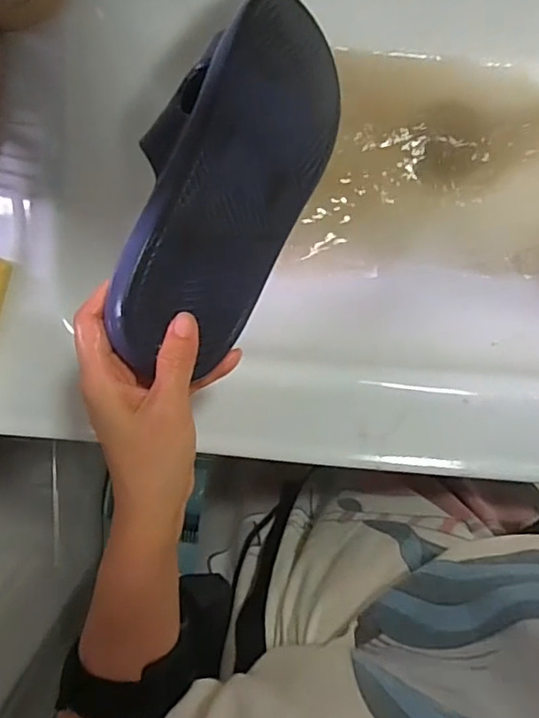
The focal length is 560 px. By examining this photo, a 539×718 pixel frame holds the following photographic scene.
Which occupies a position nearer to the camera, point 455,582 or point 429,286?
point 455,582

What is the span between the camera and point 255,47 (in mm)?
357

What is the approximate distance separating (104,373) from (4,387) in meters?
0.18

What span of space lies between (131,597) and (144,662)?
35mm

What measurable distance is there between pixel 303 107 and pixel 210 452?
0.27m

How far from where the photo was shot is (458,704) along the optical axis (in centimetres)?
25.5

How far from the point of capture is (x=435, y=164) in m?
0.50

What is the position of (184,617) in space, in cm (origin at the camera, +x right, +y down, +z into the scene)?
(-5.3, 15.7, 35.0)

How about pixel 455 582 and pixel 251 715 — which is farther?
pixel 455 582

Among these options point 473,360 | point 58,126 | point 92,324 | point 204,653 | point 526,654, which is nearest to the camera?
point 526,654

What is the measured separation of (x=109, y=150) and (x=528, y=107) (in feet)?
1.20

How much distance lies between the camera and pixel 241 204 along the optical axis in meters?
0.34

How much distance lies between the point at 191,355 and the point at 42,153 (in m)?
0.22

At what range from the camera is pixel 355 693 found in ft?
0.88

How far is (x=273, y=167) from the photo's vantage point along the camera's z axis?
1.194ft

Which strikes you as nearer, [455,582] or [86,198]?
[455,582]

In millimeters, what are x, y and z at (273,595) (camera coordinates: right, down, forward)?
(2, 174, 429)

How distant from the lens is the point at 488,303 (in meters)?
0.51

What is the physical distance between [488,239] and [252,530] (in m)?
0.36

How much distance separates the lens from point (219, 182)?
0.33 m

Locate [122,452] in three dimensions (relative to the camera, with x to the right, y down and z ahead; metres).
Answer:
(-0.079, 0.049, 0.300)

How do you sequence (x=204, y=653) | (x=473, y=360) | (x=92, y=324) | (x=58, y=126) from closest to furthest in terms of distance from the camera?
(x=92, y=324) → (x=204, y=653) → (x=58, y=126) → (x=473, y=360)

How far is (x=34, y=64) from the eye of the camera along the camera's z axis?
39.3 cm
